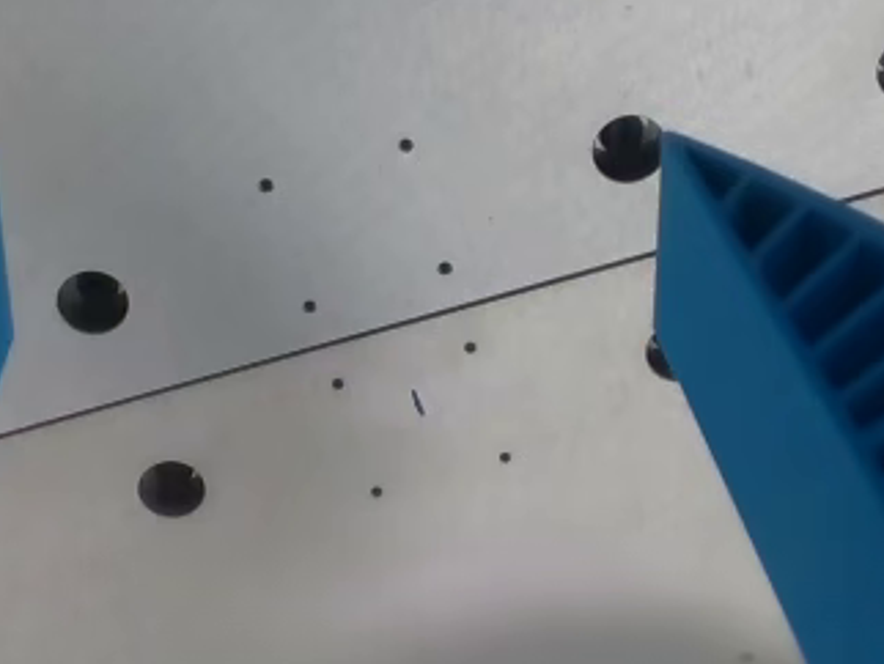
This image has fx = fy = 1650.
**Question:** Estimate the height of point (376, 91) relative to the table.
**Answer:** 0.000 m

